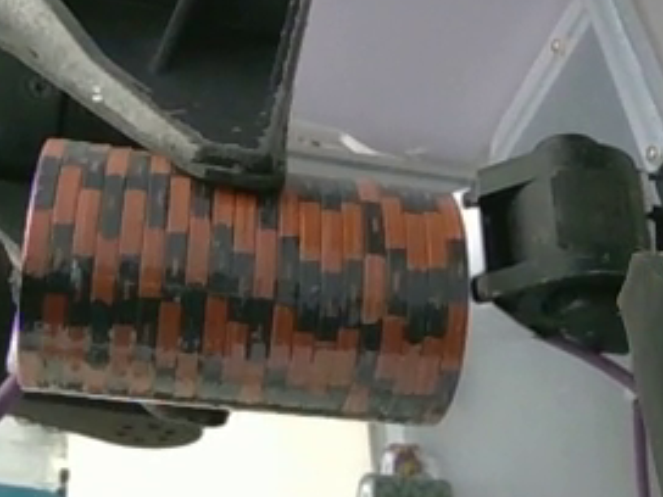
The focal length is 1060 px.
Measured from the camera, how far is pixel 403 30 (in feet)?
2.54

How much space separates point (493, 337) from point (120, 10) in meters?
0.64

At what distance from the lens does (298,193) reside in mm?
167

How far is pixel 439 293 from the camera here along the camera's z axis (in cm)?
16.2

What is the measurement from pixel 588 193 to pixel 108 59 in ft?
1.05

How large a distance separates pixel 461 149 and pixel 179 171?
73.3 centimetres

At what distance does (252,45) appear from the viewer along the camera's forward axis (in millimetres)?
217

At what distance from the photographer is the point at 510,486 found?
2.539 feet

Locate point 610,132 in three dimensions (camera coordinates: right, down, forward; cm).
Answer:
(18.4, -7.7, 68.7)

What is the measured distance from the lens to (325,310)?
0.525ft

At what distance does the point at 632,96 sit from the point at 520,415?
0.811 feet

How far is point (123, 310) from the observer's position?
156 millimetres

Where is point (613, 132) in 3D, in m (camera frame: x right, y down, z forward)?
(0.185, -0.077, 0.687)

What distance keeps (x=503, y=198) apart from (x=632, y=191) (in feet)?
0.19

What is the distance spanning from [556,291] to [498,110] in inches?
16.08

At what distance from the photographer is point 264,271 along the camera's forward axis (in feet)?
0.52

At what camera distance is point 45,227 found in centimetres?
15.6

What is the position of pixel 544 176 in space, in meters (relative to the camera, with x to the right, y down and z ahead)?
(0.096, -0.033, 0.475)
